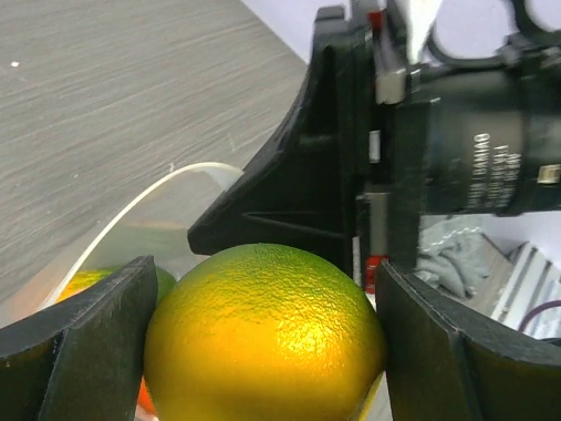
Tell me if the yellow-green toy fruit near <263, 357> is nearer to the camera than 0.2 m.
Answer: Yep.
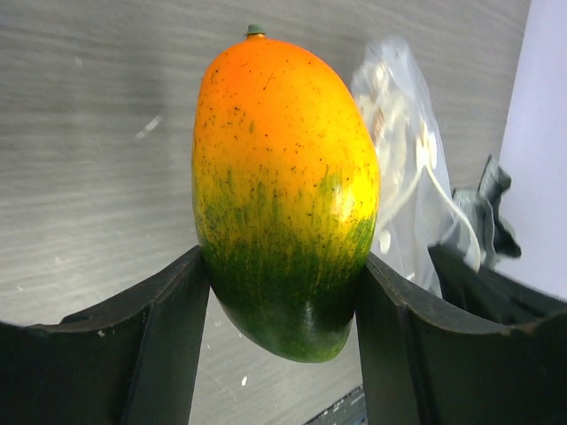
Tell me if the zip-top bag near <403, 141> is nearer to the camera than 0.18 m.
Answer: Nope.
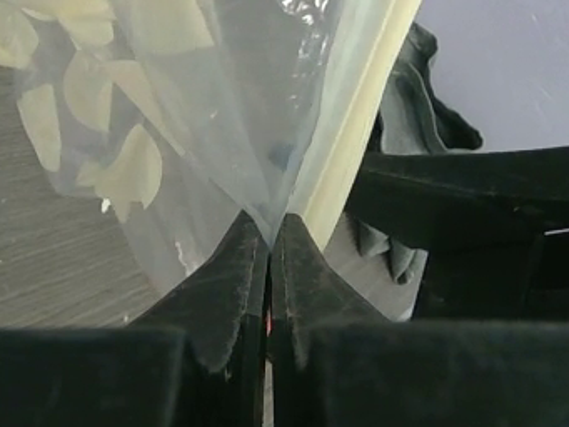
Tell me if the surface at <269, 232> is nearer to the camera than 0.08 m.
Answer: Nope.
